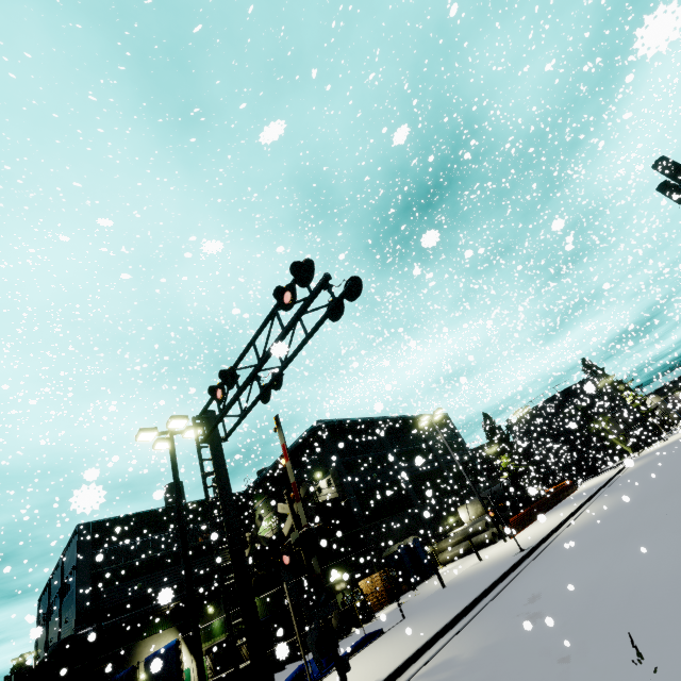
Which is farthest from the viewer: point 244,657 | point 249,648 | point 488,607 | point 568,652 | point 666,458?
point 666,458

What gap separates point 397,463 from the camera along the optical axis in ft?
117

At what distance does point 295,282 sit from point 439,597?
52.4 feet

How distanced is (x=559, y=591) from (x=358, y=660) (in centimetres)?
724

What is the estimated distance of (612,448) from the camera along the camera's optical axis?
5062cm

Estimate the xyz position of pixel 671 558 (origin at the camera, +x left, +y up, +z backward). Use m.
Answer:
(-7.75, -5.09, -7.96)

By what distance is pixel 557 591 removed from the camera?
31.7ft

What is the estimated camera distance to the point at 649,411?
2392 inches

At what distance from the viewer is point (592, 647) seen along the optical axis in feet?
19.5

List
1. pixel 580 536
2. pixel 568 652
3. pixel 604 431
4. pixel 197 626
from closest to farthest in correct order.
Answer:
pixel 568 652 → pixel 197 626 → pixel 580 536 → pixel 604 431

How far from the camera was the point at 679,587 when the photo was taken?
6457 mm

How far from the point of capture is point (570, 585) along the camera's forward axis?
28.5ft

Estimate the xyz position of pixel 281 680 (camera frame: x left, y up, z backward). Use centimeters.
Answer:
(279, -1604, -1606)

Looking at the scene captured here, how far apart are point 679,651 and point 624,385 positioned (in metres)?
77.3

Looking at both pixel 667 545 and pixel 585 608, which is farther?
pixel 667 545

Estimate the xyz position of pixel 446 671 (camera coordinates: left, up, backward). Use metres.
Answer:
(-2.49, -7.79, -8.00)

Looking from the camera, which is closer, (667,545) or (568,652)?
(568,652)

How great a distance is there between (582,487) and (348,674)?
117ft

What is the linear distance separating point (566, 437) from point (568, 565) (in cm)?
5149

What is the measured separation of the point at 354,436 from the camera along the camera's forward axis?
34.9m

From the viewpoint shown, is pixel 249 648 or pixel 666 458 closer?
pixel 249 648

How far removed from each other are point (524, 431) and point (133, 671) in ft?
198

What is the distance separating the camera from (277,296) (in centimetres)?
839
